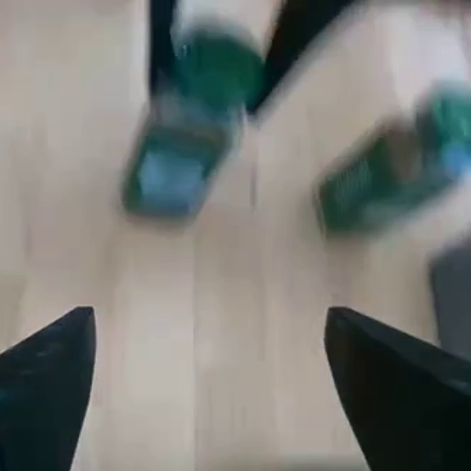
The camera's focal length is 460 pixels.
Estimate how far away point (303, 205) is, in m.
0.32
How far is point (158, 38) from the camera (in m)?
0.19
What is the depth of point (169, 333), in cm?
25.4
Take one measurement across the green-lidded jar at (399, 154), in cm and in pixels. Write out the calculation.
Physical size ≈ 4.8 cm
Endpoints: (381, 127), (430, 199)
Size in the image = √((430 − 381)² + (199 − 127)²) = 87 px
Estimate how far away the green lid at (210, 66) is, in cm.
20.1
